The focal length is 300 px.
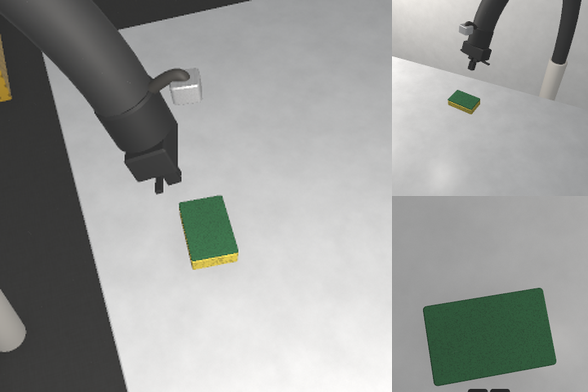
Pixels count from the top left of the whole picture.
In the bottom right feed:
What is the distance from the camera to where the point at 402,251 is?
0.293 meters

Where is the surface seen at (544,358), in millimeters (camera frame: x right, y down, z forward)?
(45, 53, 241)

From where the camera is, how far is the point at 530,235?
0.295 m

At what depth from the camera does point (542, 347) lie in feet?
0.797

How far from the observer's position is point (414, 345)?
0.274 meters

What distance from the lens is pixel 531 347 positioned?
9.57 inches

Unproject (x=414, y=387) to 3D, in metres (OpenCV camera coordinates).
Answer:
(-0.068, 0.085, 0.266)

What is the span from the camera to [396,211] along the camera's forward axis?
30.1 centimetres

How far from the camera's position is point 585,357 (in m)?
0.270

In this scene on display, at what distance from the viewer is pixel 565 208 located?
11.81 inches

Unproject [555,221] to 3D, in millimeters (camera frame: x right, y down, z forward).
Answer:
(65, -72, 298)

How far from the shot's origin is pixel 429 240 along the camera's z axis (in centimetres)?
29.5
